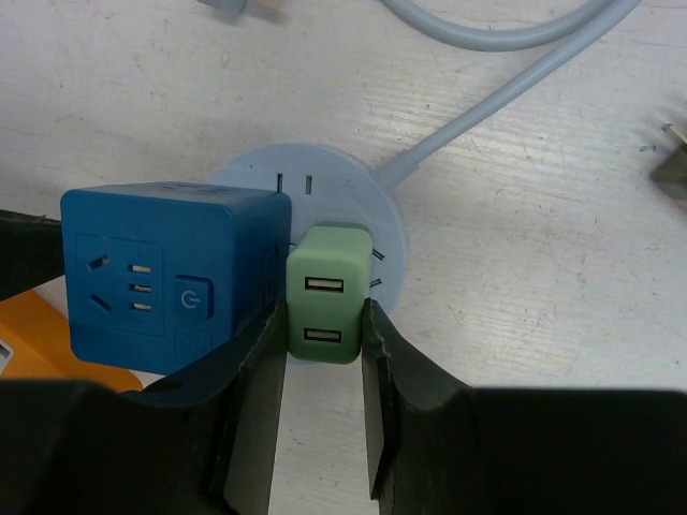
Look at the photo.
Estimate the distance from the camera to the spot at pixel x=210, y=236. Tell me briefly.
Looks like 123 millimeters.
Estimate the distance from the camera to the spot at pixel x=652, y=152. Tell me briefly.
Looks like 180 millimeters.
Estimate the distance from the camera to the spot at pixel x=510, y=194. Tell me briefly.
Looks like 192 millimeters.
